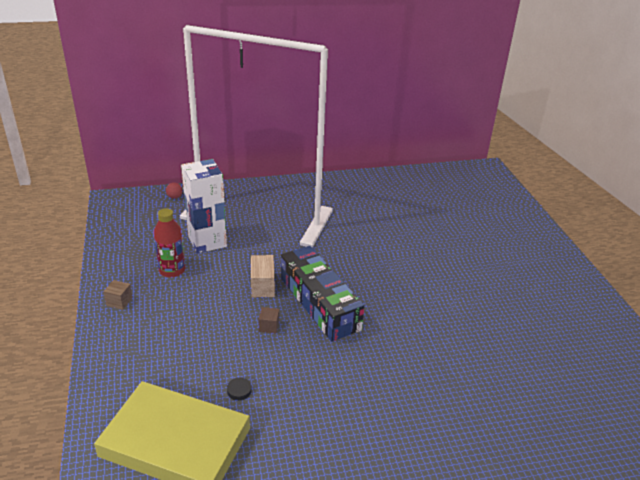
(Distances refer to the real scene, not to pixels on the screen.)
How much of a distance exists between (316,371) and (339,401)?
0.258ft

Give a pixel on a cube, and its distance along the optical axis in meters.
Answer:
(269, 320), 1.250 meters

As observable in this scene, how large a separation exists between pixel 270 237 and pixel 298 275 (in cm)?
23.5

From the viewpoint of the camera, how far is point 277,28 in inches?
63.11

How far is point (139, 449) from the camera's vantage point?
100.8 cm

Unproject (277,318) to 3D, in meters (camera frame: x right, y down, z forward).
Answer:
(-0.081, 0.150, 1.259)

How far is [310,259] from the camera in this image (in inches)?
53.23

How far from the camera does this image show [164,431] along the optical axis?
1036mm

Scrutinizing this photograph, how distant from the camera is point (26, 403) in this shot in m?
2.19

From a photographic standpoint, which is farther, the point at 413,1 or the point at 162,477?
the point at 413,1

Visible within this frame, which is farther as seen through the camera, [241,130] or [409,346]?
[241,130]

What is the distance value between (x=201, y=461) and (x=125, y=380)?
249mm

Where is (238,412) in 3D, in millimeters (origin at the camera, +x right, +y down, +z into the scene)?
(-133, 280, 1072)

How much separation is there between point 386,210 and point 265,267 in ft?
1.37

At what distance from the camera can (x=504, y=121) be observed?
4.07 meters

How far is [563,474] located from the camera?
1.04 m

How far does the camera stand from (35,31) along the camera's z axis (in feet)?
16.49

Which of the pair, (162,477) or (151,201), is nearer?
(162,477)
